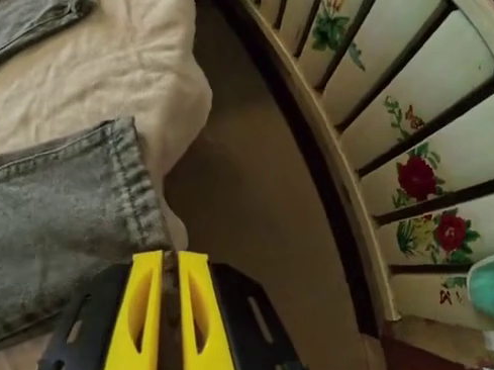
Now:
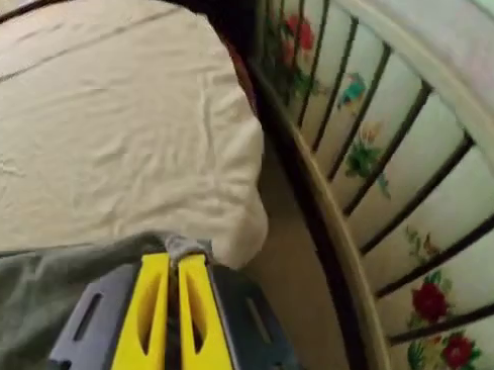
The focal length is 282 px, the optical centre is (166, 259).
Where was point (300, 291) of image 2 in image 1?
[279, 179]
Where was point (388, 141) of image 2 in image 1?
[356, 7]
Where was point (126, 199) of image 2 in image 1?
[41, 96]
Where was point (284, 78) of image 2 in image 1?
out of view
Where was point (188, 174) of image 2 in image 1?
[106, 52]
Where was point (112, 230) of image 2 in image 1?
[29, 134]
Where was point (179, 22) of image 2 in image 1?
out of view
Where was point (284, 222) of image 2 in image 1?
[252, 106]
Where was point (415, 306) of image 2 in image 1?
[401, 183]
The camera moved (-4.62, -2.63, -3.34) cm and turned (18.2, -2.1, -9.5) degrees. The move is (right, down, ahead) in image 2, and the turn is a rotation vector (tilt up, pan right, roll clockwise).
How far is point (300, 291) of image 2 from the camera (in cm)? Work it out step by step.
Same point in image 1: (279, 179)
Lens distortion: too large to triangulate
Depth by eye ~ 95.8 cm
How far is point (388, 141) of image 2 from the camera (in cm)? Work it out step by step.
Same point in image 1: (356, 7)
Lens distortion: too large to triangulate
Depth by eye ~ 45.4 cm
